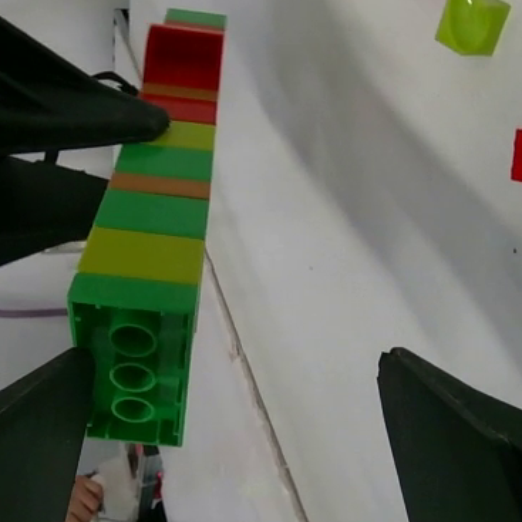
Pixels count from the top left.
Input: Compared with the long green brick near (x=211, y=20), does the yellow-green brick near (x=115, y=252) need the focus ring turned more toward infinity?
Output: No.
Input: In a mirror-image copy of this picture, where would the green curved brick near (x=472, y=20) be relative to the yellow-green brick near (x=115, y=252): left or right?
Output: Left.
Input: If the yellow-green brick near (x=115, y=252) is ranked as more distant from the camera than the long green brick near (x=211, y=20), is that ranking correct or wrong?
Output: Wrong.
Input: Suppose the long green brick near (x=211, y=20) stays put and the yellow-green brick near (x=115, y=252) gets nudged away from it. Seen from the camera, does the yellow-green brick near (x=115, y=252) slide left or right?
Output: Left.
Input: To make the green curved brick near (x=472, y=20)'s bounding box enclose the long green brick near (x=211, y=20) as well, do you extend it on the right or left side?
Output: Left.
